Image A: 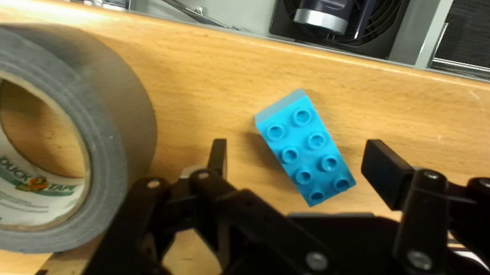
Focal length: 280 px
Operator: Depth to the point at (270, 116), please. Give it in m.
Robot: Approximately 0.155 m
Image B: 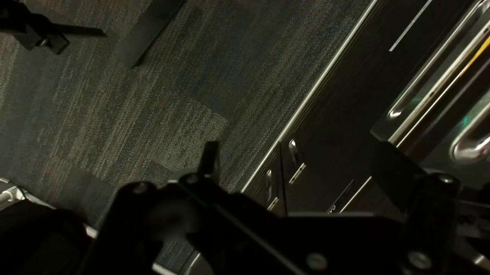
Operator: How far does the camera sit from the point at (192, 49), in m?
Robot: Approximately 1.033 m
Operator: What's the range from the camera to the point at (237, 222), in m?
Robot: Approximately 0.084 m
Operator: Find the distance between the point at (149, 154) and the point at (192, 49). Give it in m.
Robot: Approximately 0.462 m
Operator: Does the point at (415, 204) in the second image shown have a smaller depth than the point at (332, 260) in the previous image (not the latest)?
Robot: No
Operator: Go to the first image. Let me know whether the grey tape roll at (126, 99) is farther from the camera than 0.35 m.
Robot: No
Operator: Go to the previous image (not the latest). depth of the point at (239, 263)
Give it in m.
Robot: Approximately 0.077 m
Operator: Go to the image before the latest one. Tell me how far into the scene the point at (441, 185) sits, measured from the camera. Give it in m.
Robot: Approximately 0.112 m
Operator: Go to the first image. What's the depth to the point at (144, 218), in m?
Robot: Approximately 0.090 m
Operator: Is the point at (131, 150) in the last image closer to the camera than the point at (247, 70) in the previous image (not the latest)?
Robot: No
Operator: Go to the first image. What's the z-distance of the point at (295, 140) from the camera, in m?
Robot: Approximately 0.158 m
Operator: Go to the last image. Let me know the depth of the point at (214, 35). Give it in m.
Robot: Approximately 1.016 m
